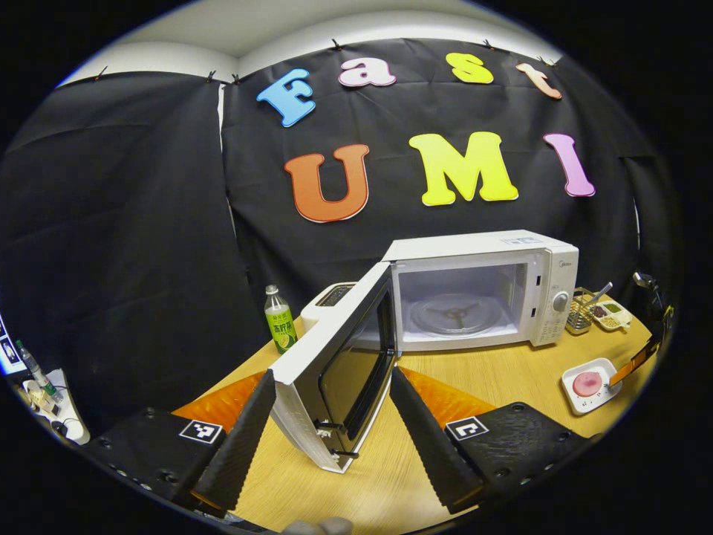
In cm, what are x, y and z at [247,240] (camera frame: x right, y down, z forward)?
(-38.9, -11.3, 78.5)

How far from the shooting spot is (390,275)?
0.40 meters

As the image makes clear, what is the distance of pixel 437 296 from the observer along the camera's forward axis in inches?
24.72

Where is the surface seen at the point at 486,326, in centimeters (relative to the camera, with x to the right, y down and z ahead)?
(29.0, 14.6, 45.6)

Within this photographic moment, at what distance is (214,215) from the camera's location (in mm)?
692

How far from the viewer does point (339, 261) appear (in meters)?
0.79

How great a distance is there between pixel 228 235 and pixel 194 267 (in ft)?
0.57

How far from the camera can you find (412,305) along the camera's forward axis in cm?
61.0

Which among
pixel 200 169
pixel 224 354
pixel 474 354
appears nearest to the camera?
pixel 474 354

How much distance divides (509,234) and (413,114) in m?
0.55

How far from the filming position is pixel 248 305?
0.80 m

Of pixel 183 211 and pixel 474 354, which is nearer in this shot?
pixel 474 354

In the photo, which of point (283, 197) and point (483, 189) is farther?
point (283, 197)

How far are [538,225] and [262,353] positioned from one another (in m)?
0.96

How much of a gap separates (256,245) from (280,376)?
0.75 metres

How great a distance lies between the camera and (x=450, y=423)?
0.241 ft

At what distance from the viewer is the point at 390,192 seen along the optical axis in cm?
73.4

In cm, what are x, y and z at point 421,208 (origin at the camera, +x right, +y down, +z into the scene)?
(21.3, -21.6, 72.9)

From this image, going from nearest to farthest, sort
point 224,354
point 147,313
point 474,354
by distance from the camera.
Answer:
point 474,354
point 147,313
point 224,354

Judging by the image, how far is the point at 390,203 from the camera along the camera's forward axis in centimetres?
74.1

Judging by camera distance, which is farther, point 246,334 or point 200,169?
point 246,334

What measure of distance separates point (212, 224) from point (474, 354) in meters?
0.87

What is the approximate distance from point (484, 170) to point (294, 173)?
0.65m
